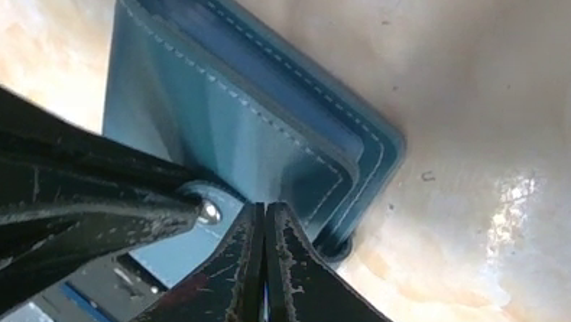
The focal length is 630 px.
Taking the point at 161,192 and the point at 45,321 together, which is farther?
the point at 45,321

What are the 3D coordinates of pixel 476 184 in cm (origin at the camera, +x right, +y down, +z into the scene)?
(4.0, 0.5, 13.2)

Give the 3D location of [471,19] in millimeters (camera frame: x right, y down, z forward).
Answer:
(34, -26, 112)

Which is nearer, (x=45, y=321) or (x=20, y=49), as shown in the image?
(x=20, y=49)

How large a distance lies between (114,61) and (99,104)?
6.1 cm

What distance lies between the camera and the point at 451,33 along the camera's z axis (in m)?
0.12

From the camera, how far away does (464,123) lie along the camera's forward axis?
0.12m

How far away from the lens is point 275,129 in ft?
0.45

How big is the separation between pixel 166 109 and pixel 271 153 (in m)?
0.03

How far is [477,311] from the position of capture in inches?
6.04

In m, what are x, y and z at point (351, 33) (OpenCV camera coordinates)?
(0.014, -0.027, 0.130)

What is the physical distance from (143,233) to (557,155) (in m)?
0.10

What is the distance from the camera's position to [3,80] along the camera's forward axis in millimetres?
257

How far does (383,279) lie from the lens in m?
0.17

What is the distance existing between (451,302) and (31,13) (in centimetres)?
16.3

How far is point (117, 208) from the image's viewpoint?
13.9 cm

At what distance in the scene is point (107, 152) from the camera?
143mm

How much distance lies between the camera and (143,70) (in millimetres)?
153

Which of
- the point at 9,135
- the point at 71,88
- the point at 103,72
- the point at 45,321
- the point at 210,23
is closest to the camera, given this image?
the point at 9,135

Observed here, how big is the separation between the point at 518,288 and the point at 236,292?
0.08m

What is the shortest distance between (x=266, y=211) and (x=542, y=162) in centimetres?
5.7

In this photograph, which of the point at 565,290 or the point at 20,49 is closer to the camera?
the point at 565,290

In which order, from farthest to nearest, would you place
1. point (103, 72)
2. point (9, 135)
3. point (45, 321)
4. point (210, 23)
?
point (45, 321) > point (103, 72) > point (210, 23) > point (9, 135)
